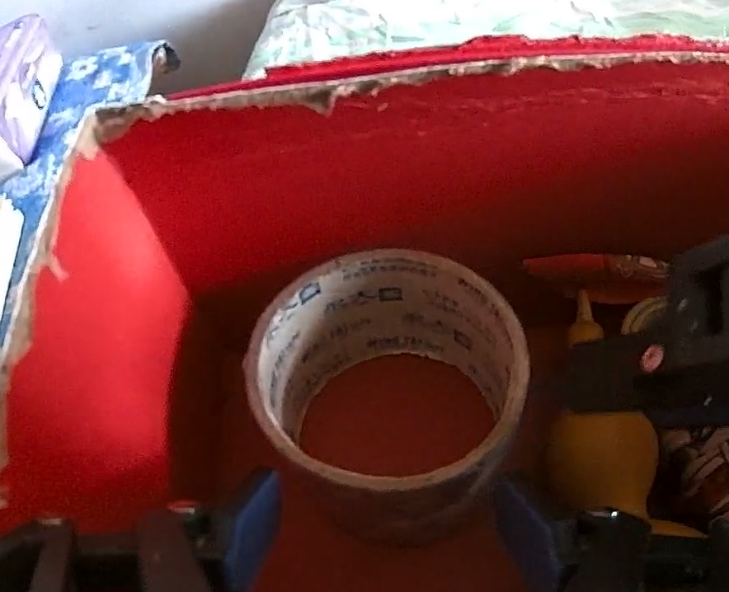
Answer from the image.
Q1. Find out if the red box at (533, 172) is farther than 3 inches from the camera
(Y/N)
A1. Y

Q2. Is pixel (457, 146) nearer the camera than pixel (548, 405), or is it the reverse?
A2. pixel (457, 146)

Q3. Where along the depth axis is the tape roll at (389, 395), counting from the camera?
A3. approximately 9.1 inches

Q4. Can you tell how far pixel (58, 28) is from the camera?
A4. approximately 21.0 inches

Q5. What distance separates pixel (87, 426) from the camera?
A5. approximately 5.1 inches

